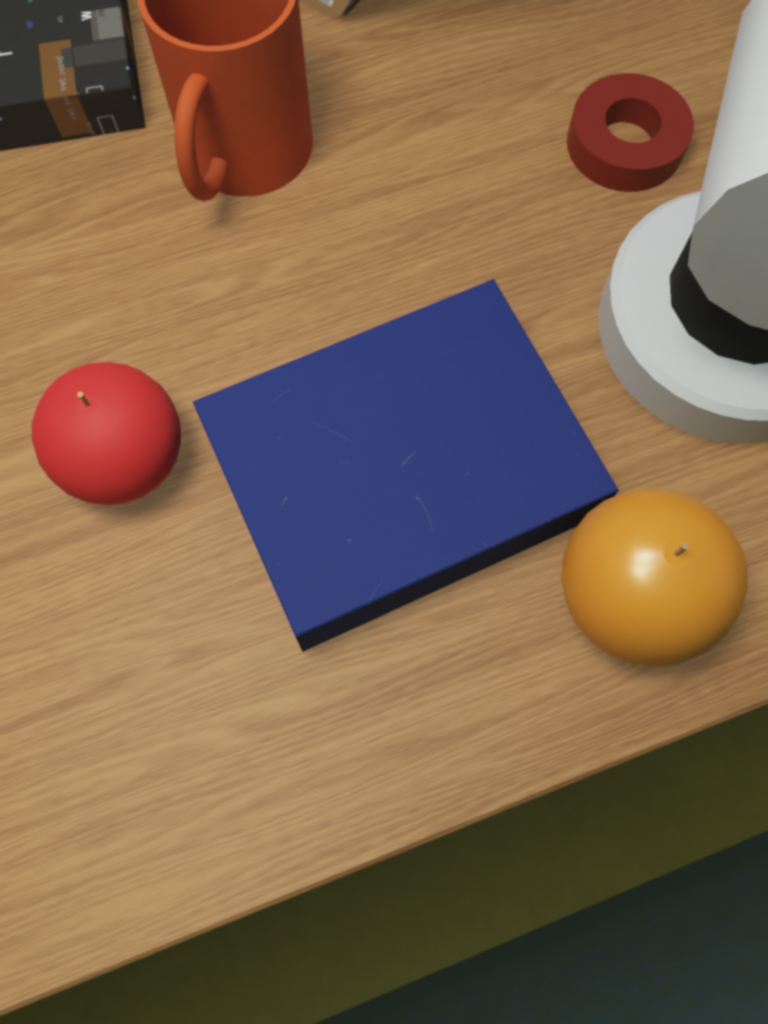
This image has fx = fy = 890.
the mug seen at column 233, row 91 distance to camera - 439 millimeters
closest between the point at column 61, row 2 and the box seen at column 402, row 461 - The box seen at column 402, row 461
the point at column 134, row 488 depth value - 414 millimeters
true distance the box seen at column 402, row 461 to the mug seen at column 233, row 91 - 203 millimeters
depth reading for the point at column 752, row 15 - 359 millimeters
